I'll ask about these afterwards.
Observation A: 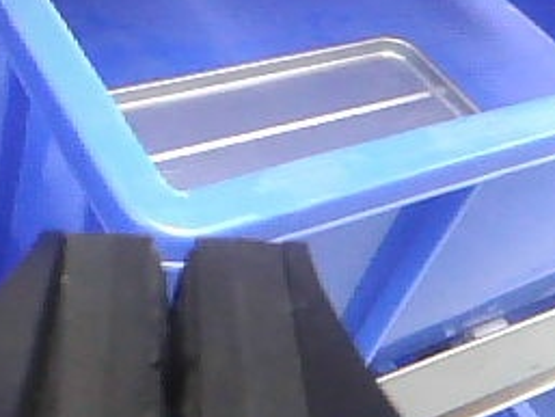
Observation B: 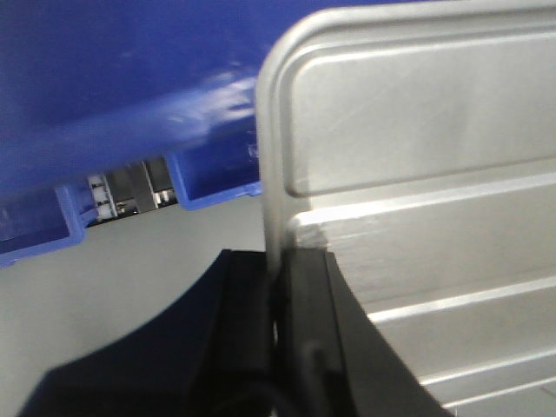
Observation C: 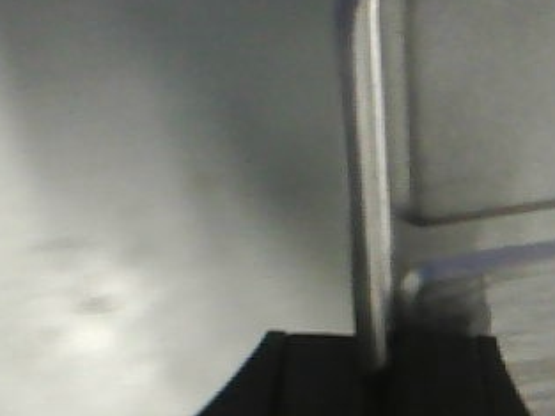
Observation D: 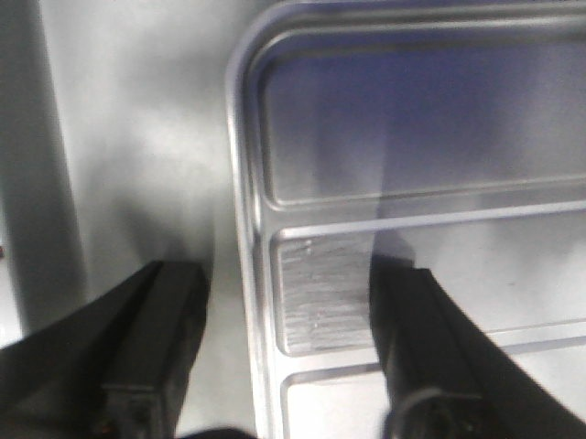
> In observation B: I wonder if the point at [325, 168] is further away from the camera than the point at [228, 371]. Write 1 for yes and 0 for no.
1
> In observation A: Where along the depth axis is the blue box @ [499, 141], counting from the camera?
36.9 cm
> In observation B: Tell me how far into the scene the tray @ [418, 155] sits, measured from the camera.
12.4 cm
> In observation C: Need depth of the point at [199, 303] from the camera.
29.4 cm
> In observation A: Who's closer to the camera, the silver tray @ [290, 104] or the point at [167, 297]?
the point at [167, 297]
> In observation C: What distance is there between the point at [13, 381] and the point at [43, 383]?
1.0 cm
